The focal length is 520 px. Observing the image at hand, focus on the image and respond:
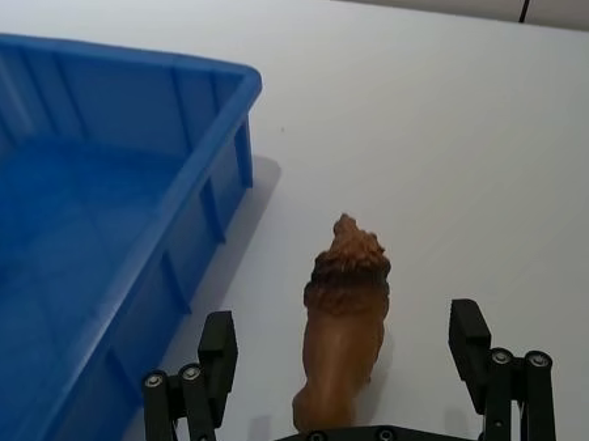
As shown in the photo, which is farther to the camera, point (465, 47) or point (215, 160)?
point (465, 47)

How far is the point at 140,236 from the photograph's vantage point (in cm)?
20.7

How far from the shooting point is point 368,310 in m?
0.195

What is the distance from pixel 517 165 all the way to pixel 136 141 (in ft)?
0.819

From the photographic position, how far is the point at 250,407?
0.752ft

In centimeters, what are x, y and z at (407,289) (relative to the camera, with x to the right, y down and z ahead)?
(6.0, 3.6, 27.2)

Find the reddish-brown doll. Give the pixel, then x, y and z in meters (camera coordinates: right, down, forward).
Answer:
(343, 326), at (0.018, 0.039, 0.191)

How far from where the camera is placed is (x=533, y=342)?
247 mm

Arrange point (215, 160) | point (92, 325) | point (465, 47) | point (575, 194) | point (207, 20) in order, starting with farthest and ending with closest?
1. point (207, 20)
2. point (465, 47)
3. point (575, 194)
4. point (215, 160)
5. point (92, 325)

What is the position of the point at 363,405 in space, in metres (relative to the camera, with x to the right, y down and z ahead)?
(0.030, 0.081, 0.230)

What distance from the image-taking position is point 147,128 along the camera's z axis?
322mm

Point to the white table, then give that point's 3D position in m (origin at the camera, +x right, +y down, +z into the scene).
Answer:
(566,136), at (0.194, -0.060, 0.352)

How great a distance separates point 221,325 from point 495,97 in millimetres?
308

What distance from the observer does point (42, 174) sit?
0.327m

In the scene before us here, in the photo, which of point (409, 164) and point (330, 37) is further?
point (330, 37)

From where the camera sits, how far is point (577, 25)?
1.480 ft

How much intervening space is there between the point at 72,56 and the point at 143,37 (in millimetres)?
169

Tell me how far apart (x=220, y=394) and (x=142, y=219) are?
6.75 inches

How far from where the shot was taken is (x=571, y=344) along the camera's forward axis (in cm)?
24.5
